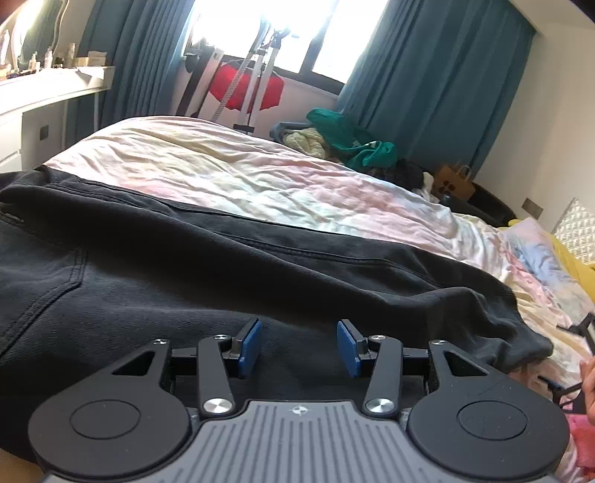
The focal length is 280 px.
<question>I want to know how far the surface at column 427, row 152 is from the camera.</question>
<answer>Approx. 69.4 in</answer>
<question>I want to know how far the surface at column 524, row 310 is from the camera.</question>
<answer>Approx. 20.5 in</answer>
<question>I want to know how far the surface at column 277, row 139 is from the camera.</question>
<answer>Approx. 58.8 in</answer>
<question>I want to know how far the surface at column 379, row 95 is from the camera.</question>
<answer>Approx. 60.1 in</answer>
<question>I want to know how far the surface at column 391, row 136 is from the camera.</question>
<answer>Approx. 66.8 in</answer>
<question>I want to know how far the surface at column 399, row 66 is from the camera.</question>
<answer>Approx. 55.3 in</answer>
